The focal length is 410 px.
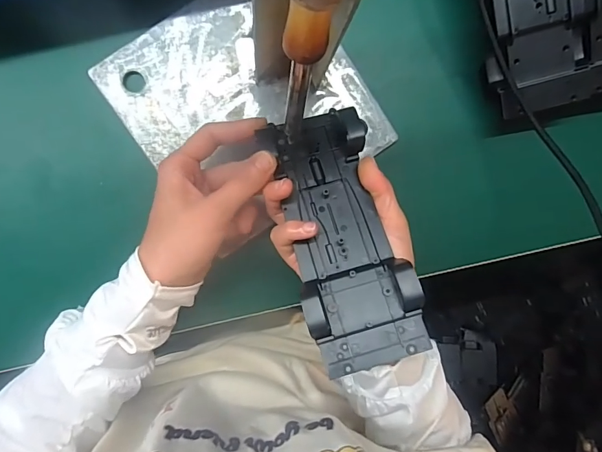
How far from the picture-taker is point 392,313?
27.9 cm

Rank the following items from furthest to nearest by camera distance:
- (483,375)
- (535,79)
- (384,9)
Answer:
(483,375) → (384,9) → (535,79)

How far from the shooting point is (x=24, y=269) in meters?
0.373

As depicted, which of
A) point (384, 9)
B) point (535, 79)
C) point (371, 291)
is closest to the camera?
point (371, 291)

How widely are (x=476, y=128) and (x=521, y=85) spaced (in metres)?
0.052

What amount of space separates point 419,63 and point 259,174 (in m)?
0.206

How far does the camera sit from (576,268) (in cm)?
85.7

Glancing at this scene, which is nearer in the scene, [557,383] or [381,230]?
[381,230]

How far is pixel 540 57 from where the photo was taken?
342 millimetres

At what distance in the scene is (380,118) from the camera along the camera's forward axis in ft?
1.226

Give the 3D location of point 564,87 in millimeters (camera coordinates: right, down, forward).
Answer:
(222, -116, 348)

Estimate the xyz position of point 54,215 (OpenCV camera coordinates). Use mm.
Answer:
(-219, -9, 366)

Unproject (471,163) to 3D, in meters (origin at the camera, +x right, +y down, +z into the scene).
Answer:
(0.159, -0.058, 0.384)

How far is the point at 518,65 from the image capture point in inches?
13.54

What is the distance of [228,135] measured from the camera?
322mm

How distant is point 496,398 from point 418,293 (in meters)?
0.695

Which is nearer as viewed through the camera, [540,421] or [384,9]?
[384,9]

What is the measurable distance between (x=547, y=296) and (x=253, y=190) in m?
0.798

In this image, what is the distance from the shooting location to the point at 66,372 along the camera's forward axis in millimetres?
298

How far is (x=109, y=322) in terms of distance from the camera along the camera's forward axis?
0.292 m

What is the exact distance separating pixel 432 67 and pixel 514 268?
1.959 ft

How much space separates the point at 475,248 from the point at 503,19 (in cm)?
19.6
